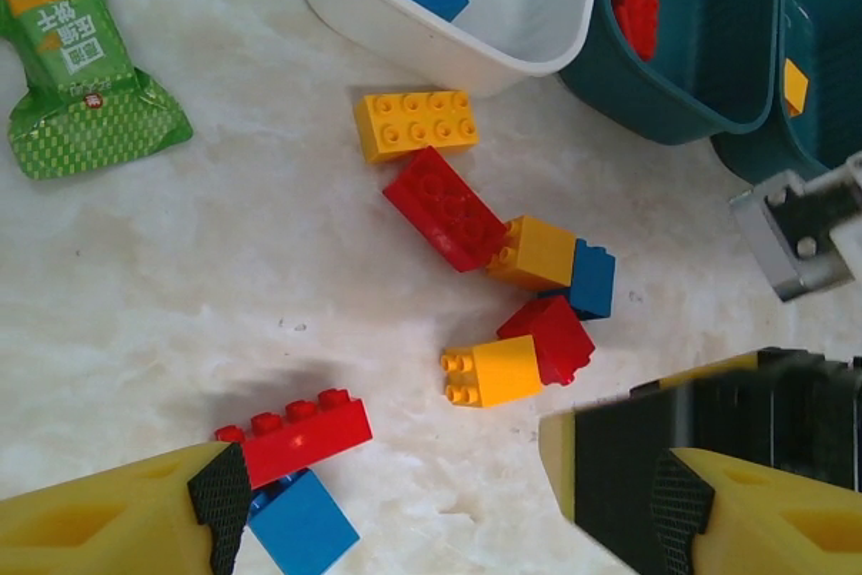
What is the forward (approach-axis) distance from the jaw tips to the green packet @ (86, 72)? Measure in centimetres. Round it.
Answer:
17 cm
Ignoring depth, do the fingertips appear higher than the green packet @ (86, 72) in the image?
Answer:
no
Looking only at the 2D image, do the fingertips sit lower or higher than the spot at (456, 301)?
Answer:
lower
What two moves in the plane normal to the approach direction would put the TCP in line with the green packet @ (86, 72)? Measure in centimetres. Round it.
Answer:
15 cm to the left, 4 cm up
